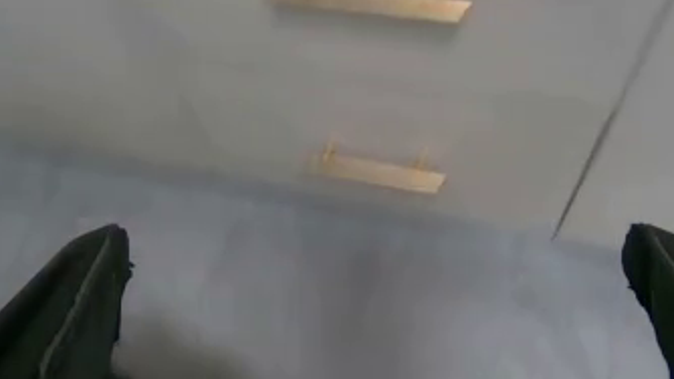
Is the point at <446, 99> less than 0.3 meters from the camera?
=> nope
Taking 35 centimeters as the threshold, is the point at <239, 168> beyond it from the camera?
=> yep
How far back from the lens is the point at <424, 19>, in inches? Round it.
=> roughly 20 inches
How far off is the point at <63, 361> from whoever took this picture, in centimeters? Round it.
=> roughly 10 centimeters
